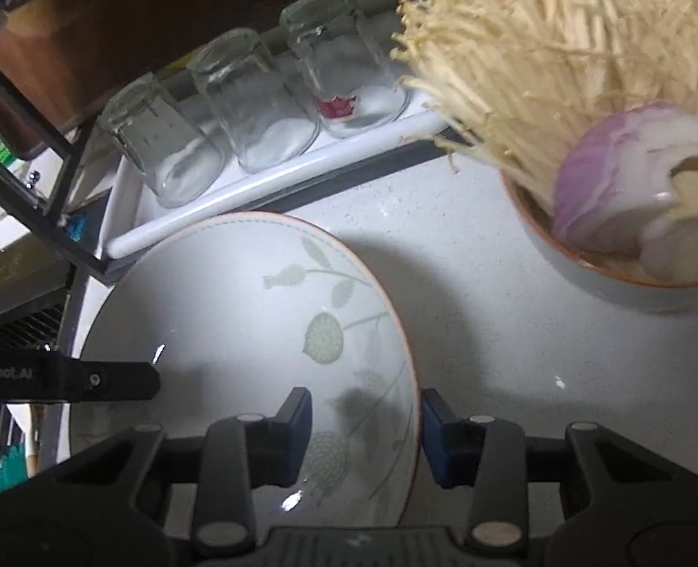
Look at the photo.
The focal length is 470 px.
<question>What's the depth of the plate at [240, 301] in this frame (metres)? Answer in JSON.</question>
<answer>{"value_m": 0.211}</answer>
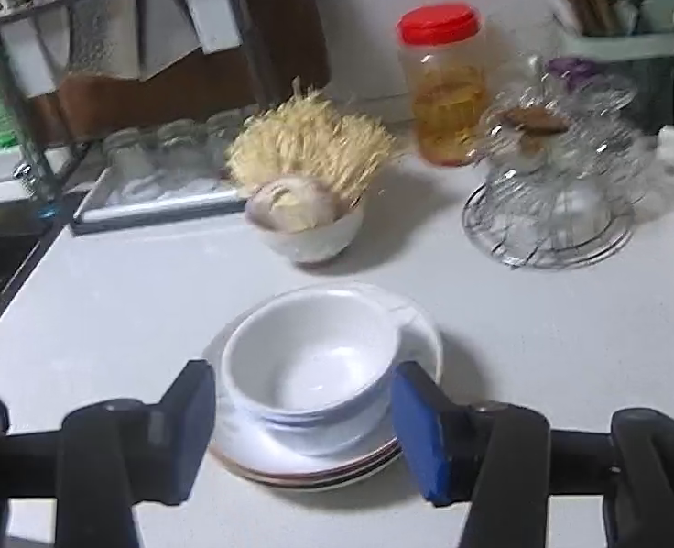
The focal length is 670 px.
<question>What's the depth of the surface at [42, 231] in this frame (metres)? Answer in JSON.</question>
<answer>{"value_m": 0.836}</answer>
